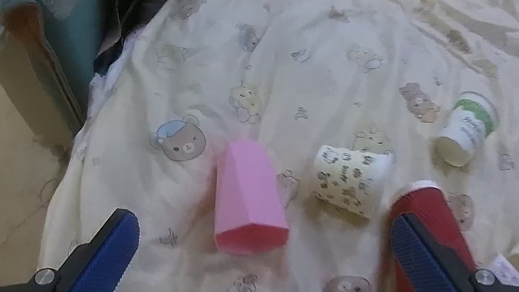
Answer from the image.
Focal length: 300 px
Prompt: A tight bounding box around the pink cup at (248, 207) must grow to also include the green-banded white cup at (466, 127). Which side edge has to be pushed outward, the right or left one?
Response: right

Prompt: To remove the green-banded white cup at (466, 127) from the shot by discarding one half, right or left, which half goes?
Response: right

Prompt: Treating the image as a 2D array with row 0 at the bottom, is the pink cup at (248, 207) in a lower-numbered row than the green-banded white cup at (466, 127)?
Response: yes

